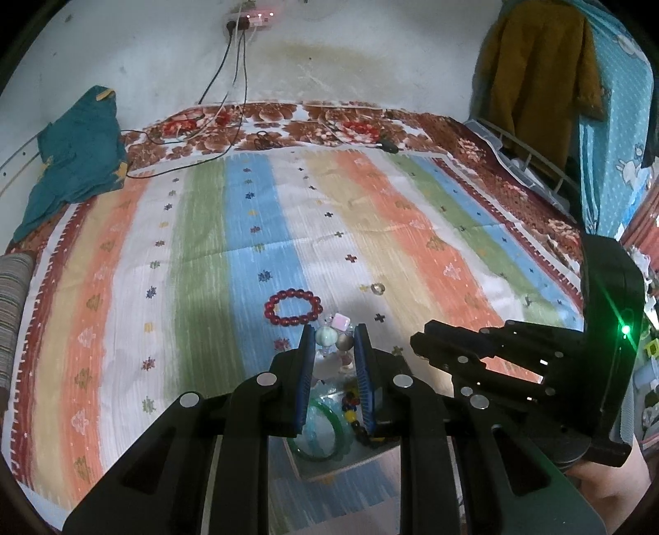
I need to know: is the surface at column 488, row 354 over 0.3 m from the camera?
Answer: No
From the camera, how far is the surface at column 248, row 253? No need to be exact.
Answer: 0.40 m
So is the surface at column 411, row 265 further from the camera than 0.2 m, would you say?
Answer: Yes
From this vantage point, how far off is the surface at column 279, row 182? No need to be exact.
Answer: 0.55 m
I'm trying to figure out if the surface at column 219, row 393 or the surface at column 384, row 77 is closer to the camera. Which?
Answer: The surface at column 219, row 393
